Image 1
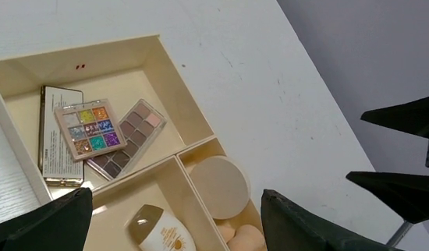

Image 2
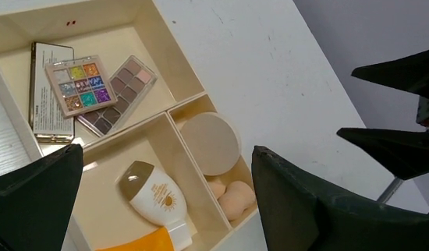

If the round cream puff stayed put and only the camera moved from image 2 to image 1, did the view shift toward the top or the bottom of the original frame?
the top
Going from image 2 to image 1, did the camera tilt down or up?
up
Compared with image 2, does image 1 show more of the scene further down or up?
up
